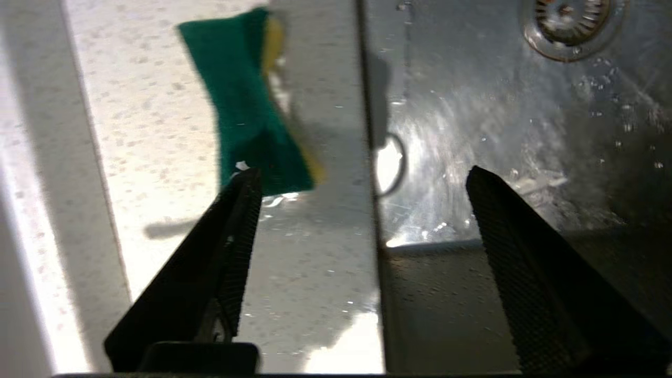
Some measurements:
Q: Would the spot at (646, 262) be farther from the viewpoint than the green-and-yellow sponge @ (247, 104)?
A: Yes.
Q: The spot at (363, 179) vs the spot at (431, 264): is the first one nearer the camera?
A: Yes.
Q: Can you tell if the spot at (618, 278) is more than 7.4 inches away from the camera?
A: Yes.
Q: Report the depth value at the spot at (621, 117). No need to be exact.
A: 16 inches.
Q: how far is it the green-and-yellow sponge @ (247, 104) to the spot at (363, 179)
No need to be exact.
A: 3 inches.
